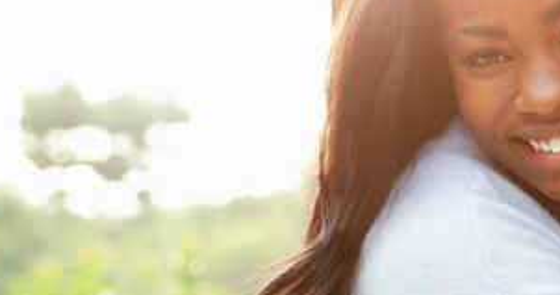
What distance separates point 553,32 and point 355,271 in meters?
0.51

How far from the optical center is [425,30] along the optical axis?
2.02 m

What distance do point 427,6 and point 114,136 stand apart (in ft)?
40.6

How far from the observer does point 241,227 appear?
1194 centimetres

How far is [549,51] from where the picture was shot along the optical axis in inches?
73.5

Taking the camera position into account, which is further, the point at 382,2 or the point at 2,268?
the point at 2,268

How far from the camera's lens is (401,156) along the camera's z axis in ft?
6.62

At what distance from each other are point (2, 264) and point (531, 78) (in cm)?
1008

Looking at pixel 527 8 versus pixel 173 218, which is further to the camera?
pixel 173 218

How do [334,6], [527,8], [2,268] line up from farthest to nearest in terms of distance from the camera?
[2,268], [334,6], [527,8]

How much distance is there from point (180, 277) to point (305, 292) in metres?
6.85

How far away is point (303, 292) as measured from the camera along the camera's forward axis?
2.01 metres

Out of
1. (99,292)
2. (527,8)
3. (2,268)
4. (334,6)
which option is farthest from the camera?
(2,268)

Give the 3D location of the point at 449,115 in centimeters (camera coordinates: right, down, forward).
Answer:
(31, -6, 210)

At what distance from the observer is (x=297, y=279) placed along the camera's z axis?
2023mm

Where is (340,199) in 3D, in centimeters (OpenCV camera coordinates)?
(10, 9, 198)

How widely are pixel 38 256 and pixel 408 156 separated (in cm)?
989

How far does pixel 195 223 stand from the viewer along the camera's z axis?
39.6 feet

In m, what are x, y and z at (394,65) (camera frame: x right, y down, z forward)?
(0.19, -0.14, 1.99)

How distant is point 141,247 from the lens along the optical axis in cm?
1117

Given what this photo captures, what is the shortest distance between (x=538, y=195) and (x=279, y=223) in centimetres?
996

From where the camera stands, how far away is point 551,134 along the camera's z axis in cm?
191

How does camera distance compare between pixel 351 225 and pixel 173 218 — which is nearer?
pixel 351 225
